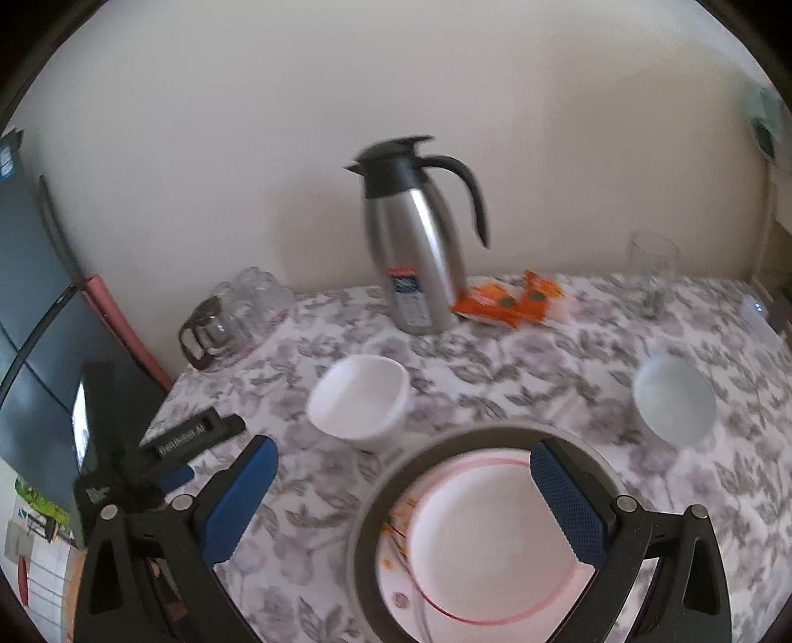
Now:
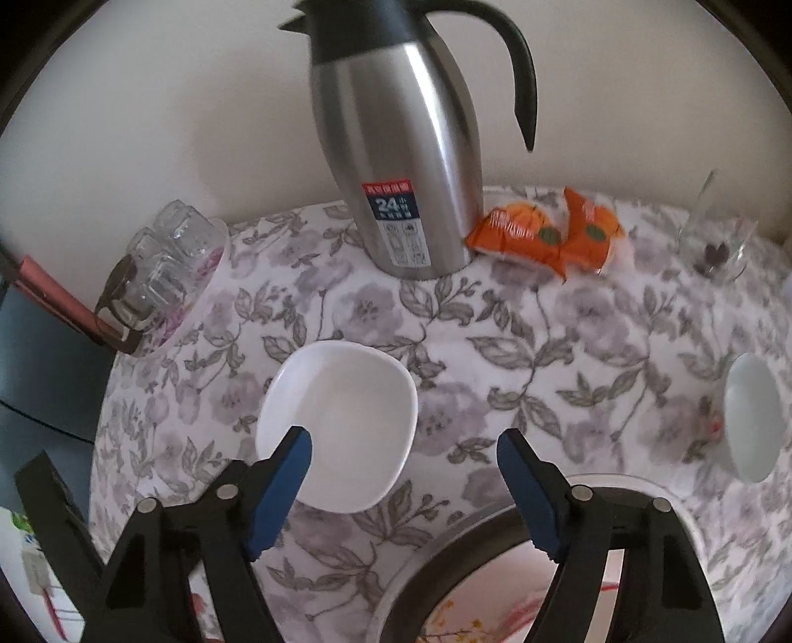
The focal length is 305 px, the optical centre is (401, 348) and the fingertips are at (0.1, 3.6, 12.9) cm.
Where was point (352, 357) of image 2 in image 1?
[374, 365]
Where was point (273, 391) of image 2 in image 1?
[318, 393]
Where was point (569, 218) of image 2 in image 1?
[526, 290]
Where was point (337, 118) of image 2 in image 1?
[377, 232]
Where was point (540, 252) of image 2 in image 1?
[500, 313]
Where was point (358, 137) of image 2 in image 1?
[389, 244]
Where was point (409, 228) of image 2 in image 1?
[416, 298]
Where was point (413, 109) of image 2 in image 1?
[416, 228]
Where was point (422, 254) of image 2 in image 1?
[425, 316]
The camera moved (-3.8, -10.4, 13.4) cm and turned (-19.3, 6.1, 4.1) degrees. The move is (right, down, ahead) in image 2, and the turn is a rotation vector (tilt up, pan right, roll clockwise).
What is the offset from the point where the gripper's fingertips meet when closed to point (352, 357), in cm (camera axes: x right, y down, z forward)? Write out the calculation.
Same point in image 1: (374, 365)
Lens distortion: small
Corrected for the turn = (374, 365) rotated by (19.3, -6.1, -4.1) degrees = (336, 263)
Parallax in y = 263 - 357 = -94 px
Pixels from centre = 263 - 348 = -85 px
Depth = (focal length * move down - pixels from centre * move ahead) / parallax = (305 * (-10.4) - (-85) * 13.4) / (-94) = (-3172 - (-1139)) / (-94) = -2033 / (-94) = 21.6 cm
Right of the camera = (x - centre x) * depth / focal length = (352 - 401) * 21.6 / 305 = -3.5 cm
Down from the camera = (y - centre y) * depth / focal length = (357 - 348) * 21.6 / 305 = 0.6 cm
From the fingertips = (right, down, depth) - fingertips = (-3.5, 0.6, 21.6) - (0.1, 3.6, 12.9) = (-3.6, -3.0, 8.7) cm
Between the fingers? no
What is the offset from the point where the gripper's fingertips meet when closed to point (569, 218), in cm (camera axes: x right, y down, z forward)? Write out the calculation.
Same point in image 1: (526, 290)
Lens distortion: too large to triangulate
Estimated depth ~ 24.5 cm
Right of the camera ~ 16.3 cm
Down from the camera ~ -12.7 cm
From the fingertips = (right, down, depth) - fingertips = (16.3, -12.7, 24.5) - (0.1, 3.6, 12.9) = (16.2, -16.3, 11.6) cm
Between the fingers? no
